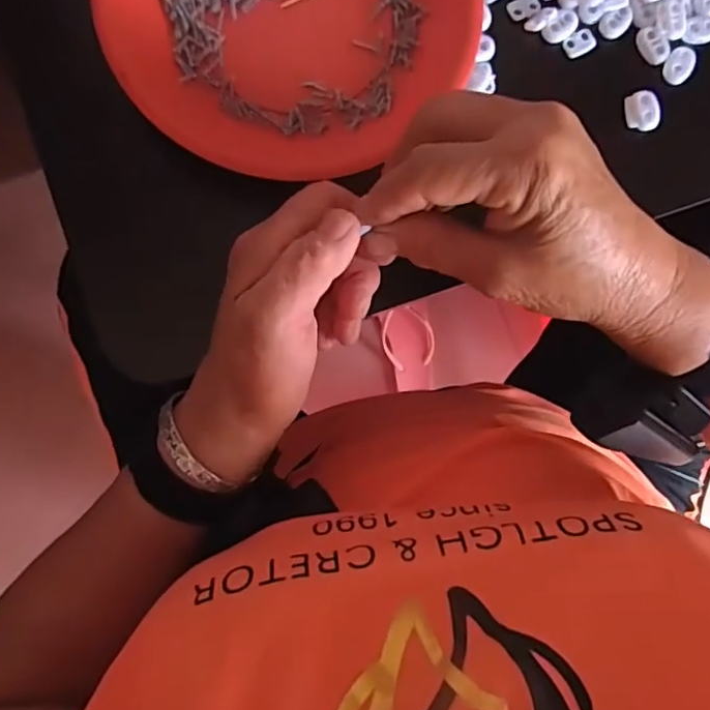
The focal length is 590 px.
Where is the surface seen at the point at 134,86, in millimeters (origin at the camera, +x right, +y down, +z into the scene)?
(-110, -136, 299)

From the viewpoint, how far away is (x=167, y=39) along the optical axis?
315 mm

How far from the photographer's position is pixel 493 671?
180 mm

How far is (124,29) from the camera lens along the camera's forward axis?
30.4cm

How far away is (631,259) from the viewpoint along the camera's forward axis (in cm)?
22.5

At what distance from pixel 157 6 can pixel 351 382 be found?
78.3cm

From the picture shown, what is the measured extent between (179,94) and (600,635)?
308 millimetres

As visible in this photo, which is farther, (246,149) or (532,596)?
(246,149)

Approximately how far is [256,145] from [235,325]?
125 mm

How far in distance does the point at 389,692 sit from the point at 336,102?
0.28m

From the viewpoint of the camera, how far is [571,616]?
195mm

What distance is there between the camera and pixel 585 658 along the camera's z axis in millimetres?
183

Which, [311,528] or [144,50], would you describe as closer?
[311,528]

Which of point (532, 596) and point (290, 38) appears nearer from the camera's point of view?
point (532, 596)

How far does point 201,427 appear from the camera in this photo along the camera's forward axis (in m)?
0.26

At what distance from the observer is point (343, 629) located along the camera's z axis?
199mm

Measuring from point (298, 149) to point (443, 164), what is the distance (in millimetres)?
128

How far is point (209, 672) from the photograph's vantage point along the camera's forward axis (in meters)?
0.19

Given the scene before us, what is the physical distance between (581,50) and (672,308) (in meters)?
0.19

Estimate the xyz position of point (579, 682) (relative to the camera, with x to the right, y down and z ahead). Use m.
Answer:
(0.069, 0.099, 0.178)

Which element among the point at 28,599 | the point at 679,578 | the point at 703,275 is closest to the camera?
the point at 679,578

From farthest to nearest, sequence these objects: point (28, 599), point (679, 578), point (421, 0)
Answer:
1. point (421, 0)
2. point (28, 599)
3. point (679, 578)

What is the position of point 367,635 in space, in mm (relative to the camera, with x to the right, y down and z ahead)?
(5, 93, 197)
